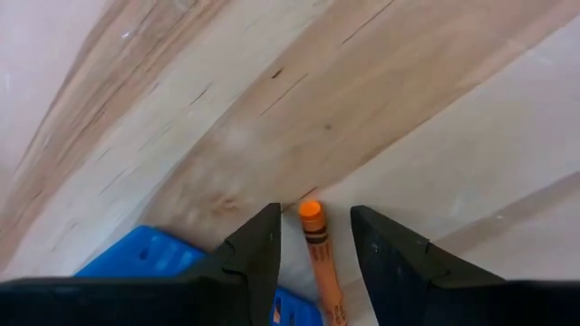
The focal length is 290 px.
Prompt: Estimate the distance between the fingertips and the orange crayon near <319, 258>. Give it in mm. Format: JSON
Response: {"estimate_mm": 16}

